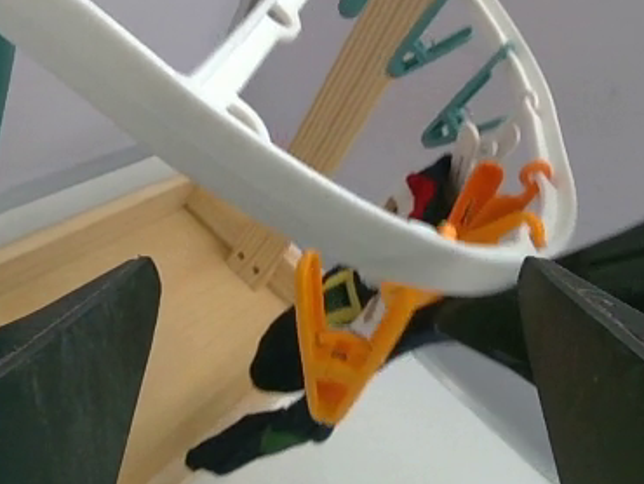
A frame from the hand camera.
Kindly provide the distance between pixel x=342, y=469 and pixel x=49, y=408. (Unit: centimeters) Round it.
56 centimeters
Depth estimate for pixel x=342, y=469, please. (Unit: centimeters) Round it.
62 centimeters
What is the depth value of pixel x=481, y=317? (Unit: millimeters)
227 millimeters
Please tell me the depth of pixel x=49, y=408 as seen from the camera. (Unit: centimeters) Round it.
10 centimeters
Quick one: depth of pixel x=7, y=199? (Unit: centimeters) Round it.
67 centimeters
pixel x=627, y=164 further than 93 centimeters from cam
no
